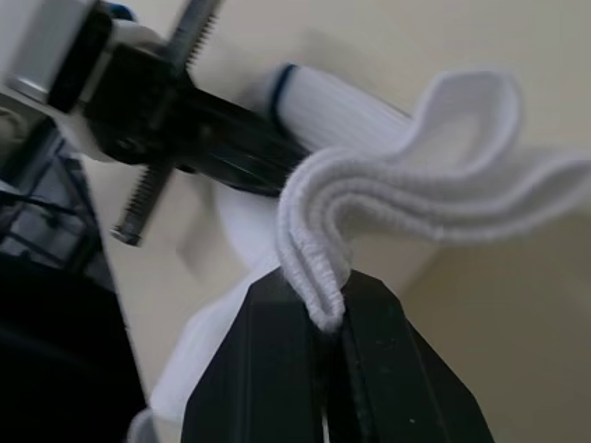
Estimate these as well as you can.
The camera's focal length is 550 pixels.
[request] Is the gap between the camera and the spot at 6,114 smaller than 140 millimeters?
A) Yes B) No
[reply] B
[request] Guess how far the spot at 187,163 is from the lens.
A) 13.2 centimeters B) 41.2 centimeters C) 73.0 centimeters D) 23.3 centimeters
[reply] D
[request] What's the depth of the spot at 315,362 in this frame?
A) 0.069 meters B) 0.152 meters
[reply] A
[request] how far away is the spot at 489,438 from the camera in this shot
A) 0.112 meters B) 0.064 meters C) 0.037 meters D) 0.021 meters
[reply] B
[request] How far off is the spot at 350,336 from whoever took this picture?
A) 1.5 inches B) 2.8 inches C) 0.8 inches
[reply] B
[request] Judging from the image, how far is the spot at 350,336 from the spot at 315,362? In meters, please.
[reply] 0.006 meters
